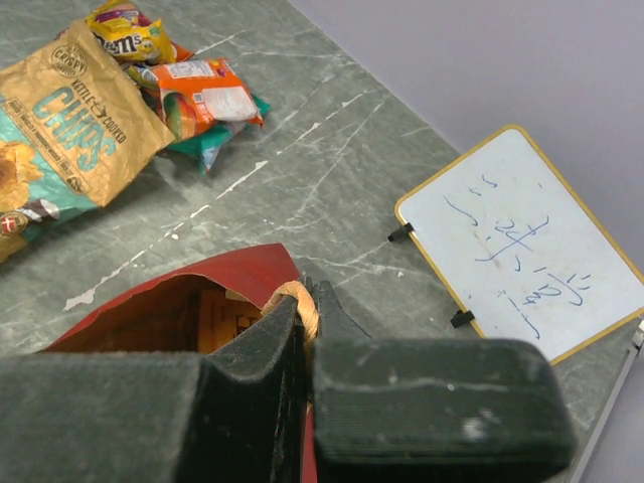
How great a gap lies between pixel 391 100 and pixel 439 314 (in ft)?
1.251

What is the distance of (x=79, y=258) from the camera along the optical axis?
0.485 metres

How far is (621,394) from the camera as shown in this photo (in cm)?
60.3

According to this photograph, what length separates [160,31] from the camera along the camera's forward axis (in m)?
0.561

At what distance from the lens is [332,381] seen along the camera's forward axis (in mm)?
33

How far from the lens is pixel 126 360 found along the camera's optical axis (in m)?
0.034

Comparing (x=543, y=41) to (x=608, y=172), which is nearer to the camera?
(x=543, y=41)

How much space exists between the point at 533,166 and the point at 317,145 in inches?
12.41

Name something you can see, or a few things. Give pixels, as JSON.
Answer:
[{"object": "bag", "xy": [236, 272]}]

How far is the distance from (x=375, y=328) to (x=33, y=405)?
522 mm

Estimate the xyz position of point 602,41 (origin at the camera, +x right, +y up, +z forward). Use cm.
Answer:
(31.6, 22.8, 45.4)

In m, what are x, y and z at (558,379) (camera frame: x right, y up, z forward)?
(0.332, -0.205, 0.567)

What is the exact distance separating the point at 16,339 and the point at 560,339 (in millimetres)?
660

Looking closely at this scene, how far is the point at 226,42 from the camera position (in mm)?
667

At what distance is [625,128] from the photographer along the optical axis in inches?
19.48

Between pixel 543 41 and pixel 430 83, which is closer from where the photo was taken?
pixel 543 41

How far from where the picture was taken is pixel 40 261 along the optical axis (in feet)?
1.553

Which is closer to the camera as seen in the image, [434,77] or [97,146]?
[97,146]
